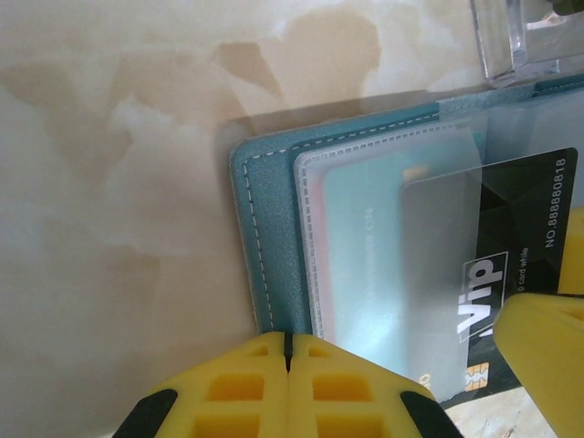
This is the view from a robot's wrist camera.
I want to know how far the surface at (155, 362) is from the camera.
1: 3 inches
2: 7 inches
1
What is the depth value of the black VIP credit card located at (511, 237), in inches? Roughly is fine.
4 inches
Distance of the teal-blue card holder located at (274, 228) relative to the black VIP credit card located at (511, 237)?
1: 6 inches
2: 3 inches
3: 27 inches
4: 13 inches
2
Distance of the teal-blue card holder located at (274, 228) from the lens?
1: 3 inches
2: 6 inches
1
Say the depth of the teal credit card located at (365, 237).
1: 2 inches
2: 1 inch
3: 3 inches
3
